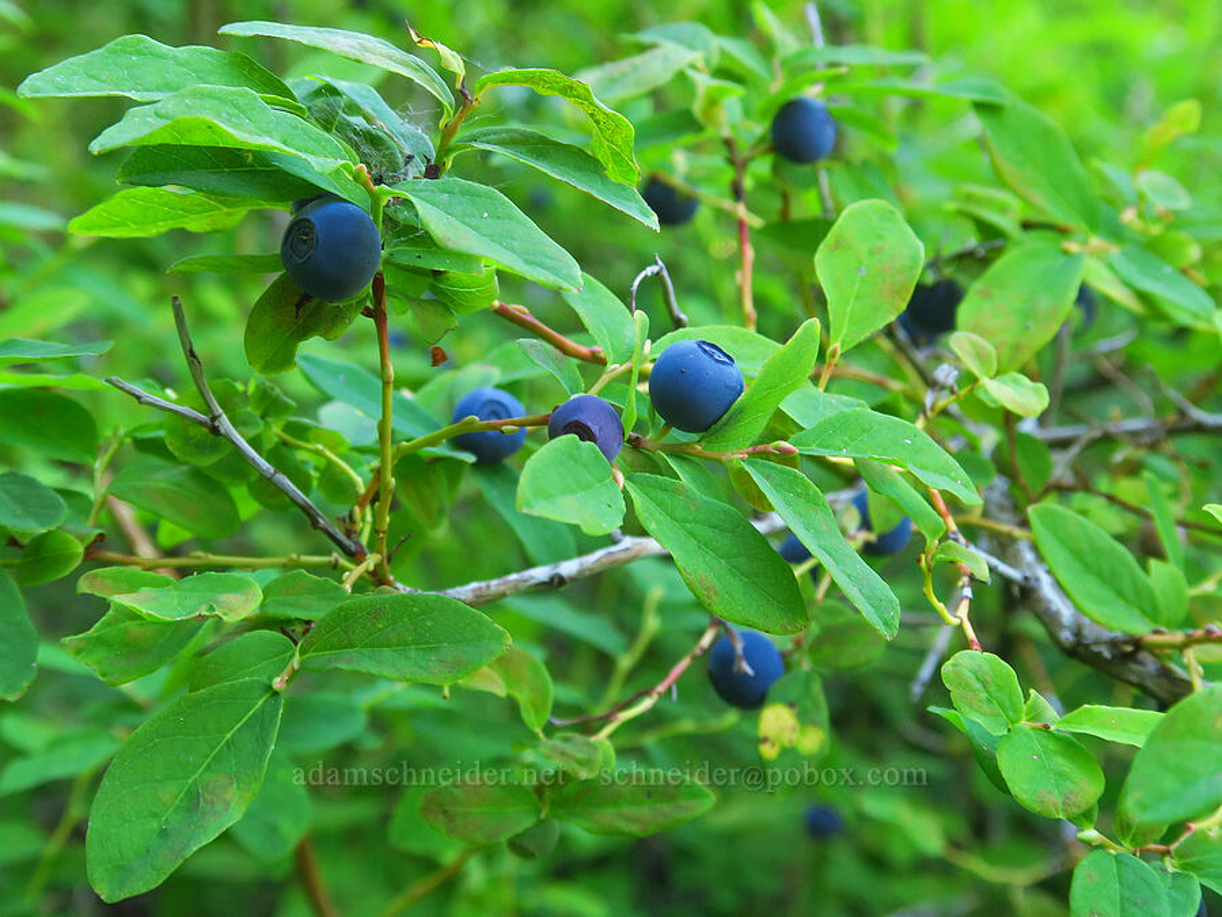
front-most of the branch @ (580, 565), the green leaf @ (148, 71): The green leaf.
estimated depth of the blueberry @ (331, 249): 12.3 cm.
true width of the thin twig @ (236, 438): 0.1 cm.
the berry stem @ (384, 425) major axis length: 2.8 cm.
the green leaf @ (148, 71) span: 2.2 cm.
